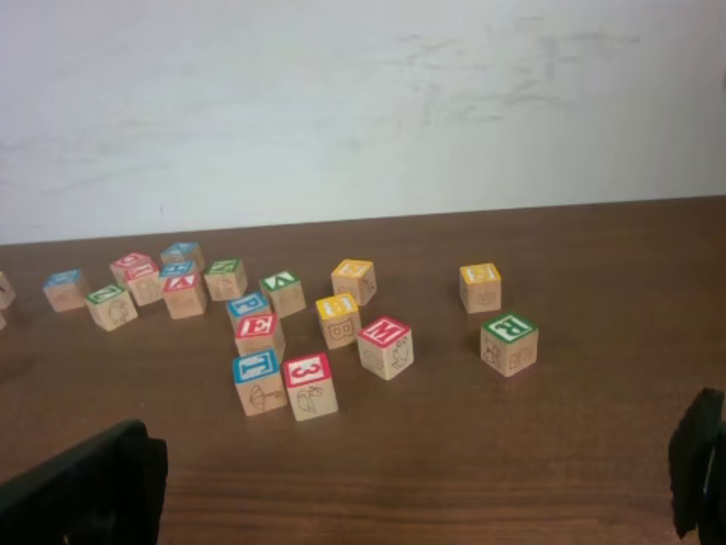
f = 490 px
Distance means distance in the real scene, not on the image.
- Report the point-to-point distance between pixel [719, 479] and pixel [226, 436]. Tell me briefly.
- Around 0.311 m.
- ok so pixel [226, 436] and pixel [437, 265], which one is further away from the camera in this shot
Tell me briefly.
- pixel [437, 265]
- Report the depth value at pixel [159, 179]. Tell me briefly.
- It's 0.639 m away.
- Estimate the distance from the camera to pixel [719, 479]. Tell me briefly.
- Around 0.076 m.
- What's the distance from my viewpoint to pixel [173, 373]? Tell me briefly.
- I'd estimate 0.405 m.
